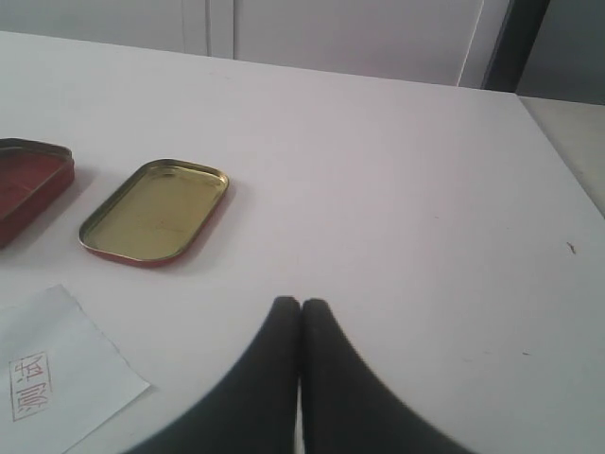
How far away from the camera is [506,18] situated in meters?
0.713

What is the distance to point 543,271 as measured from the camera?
37.2cm

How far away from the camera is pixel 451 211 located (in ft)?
1.414

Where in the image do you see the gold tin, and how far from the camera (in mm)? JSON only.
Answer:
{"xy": [156, 209], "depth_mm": 405}

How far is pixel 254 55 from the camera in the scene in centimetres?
80.1

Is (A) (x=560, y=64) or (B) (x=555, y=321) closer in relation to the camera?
(B) (x=555, y=321)

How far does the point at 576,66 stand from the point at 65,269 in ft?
2.737

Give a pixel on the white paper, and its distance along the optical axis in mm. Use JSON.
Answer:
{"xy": [51, 384], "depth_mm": 276}

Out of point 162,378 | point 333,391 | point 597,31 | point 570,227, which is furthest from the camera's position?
point 597,31

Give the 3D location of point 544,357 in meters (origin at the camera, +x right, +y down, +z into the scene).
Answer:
(0.158, 0.100, 0.307)

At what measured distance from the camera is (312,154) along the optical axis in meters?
0.500

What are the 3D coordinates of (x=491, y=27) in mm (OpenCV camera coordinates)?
(294, -275, 729)

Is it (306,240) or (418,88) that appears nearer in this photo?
(306,240)

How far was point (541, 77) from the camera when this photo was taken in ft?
2.676

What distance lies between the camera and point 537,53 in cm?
79.6

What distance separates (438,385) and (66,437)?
212mm

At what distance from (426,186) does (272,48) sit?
44.6 cm

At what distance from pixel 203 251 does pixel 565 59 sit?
28.81 inches

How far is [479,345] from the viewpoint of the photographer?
0.312 meters

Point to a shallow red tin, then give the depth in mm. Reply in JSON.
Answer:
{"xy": [29, 185], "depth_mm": 396}
